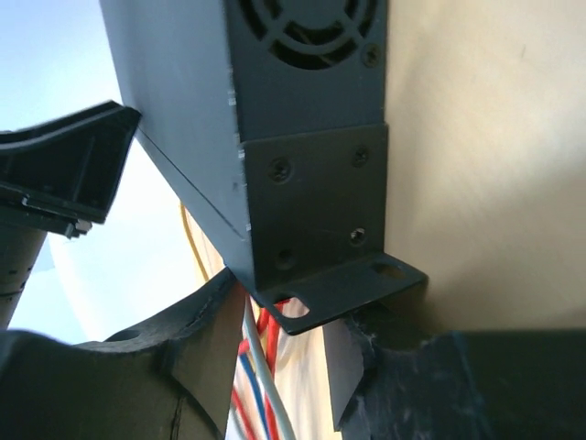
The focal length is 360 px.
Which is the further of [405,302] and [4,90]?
[4,90]

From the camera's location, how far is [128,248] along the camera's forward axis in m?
0.425

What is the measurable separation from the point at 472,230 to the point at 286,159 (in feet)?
0.152

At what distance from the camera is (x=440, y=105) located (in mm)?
84

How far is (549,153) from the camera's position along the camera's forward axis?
6.5cm

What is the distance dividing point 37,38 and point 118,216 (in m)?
0.273

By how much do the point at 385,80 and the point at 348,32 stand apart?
1.8 centimetres

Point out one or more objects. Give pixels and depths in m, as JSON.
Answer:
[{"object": "mounting ear", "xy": [339, 293], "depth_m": 0.094}]

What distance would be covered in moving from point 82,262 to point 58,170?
0.652ft

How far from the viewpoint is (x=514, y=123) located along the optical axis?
0.069 metres

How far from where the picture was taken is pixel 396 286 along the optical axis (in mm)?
96

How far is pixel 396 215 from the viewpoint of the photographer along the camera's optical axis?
4.17 inches

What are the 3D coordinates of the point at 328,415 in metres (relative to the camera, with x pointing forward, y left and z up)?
(0.184, -0.017, -0.099)

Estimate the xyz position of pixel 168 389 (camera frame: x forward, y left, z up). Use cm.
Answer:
(6.1, 2.2, -2.8)

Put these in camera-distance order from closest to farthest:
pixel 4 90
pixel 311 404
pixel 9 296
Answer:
pixel 311 404, pixel 9 296, pixel 4 90

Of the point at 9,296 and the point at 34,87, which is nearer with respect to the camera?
the point at 9,296

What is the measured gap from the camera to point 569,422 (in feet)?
0.095

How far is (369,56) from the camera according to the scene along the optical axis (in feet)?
0.298
